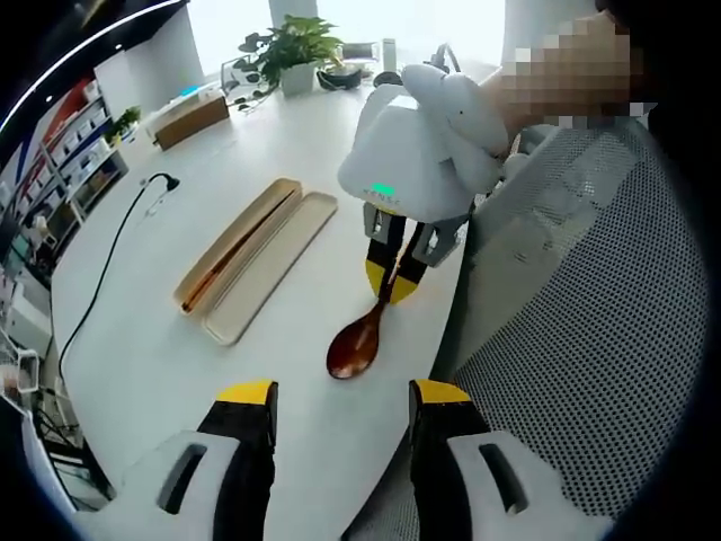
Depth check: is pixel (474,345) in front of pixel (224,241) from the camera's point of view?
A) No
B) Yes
B)
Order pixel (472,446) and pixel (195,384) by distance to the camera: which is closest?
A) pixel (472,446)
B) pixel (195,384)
A)
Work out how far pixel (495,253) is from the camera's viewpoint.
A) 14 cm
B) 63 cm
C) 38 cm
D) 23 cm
D)
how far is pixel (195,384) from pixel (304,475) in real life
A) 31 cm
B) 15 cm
B)
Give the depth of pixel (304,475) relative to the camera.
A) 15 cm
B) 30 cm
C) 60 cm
A)
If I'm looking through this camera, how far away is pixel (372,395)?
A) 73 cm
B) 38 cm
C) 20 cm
C)
